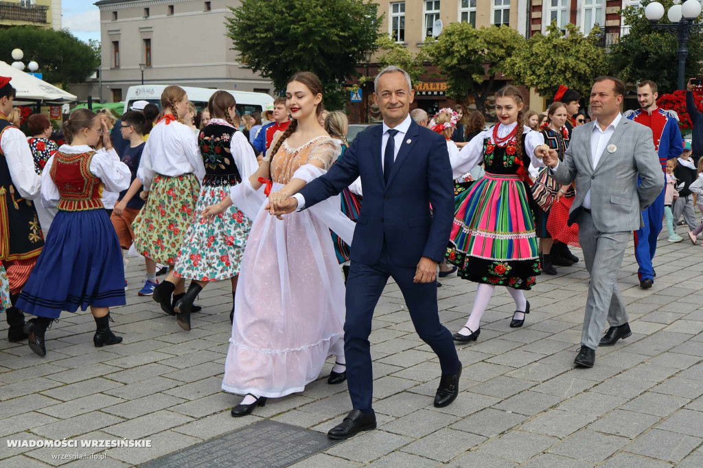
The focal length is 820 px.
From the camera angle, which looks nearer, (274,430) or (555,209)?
(274,430)

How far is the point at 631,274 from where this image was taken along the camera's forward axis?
9.28m

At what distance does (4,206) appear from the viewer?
6145 millimetres

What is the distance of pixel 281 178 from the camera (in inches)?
198

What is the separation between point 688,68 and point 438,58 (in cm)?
1083

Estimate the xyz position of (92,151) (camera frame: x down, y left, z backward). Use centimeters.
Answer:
(-61, 191, -604)

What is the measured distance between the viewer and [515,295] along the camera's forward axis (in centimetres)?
682

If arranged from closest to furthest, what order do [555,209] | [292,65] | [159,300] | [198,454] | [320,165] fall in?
[198,454] → [320,165] → [159,300] → [555,209] → [292,65]

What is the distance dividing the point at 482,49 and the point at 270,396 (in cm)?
3273

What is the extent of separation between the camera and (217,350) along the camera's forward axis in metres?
6.13

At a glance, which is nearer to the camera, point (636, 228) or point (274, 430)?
point (274, 430)

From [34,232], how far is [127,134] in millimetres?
3091

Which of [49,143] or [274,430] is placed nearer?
[274,430]

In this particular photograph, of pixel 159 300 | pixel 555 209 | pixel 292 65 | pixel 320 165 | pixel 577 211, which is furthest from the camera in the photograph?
pixel 292 65

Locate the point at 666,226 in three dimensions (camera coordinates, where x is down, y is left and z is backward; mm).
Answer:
(-112, -4917, -12766)

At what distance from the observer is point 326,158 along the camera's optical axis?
489 cm

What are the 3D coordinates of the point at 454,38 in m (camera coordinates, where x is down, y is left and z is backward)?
(-8.53, -4.46, -35.62)

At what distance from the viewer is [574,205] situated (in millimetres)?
5840

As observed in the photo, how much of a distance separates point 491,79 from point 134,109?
94.6 ft

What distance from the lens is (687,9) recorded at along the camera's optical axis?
15.4 metres

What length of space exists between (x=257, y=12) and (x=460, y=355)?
33.4m

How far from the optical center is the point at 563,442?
4.22m

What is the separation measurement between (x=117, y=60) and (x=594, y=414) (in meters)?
57.8
